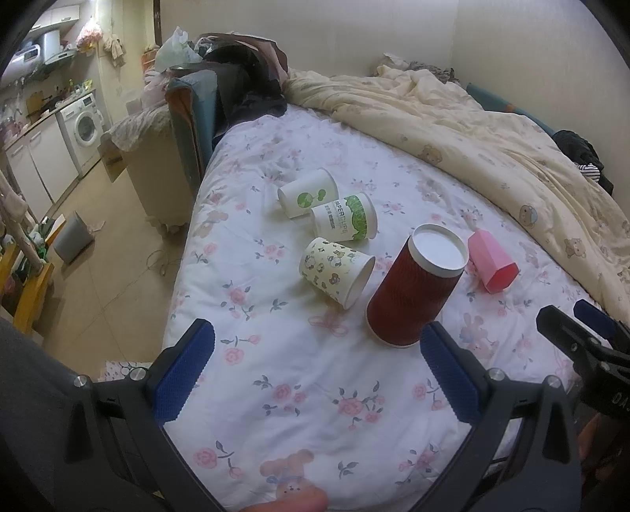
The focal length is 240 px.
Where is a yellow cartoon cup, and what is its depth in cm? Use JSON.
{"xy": [337, 272], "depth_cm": 25.6}
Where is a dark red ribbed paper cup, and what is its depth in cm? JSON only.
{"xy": [414, 292], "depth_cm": 20.6}
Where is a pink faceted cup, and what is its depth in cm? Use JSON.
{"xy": [492, 262], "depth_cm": 29.2}
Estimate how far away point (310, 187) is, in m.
0.363
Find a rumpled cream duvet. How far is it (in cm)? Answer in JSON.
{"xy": [473, 130], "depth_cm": 69.5}
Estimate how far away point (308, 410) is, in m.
0.203
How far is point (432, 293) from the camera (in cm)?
19.8
